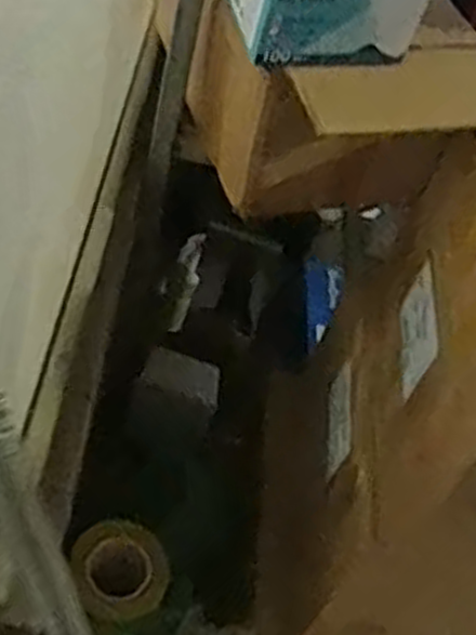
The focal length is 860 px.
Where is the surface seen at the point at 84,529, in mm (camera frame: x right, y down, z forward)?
(-214, 293, 1223)

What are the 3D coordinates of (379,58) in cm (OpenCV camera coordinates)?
(14.6, -26.6, 87.3)

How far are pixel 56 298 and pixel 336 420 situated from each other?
1.417 feet

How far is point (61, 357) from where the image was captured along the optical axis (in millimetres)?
890

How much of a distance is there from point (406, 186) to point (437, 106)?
0.275 meters

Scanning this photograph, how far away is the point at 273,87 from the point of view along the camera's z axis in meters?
0.917

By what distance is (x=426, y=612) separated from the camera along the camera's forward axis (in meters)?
1.029

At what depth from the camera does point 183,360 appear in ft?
4.612

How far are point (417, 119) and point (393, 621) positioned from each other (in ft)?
1.895

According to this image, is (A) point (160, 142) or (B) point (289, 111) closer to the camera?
(B) point (289, 111)

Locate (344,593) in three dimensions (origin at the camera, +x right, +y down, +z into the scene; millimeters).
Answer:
(120, 313, 1025)

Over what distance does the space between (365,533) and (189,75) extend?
0.572 m

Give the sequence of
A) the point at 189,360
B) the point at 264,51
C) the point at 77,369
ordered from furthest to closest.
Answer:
the point at 189,360 → the point at 77,369 → the point at 264,51

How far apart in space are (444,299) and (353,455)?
24.1 centimetres

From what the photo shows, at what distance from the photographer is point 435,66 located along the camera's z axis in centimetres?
88.6

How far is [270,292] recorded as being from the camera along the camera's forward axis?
6.072 ft

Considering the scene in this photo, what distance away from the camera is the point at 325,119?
831 mm

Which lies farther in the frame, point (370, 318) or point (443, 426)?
point (370, 318)

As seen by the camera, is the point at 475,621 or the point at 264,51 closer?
the point at 264,51

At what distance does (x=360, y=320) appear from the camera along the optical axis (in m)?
1.168

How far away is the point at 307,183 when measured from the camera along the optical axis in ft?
3.407

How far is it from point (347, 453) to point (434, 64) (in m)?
0.475

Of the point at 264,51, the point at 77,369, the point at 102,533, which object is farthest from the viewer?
the point at 102,533
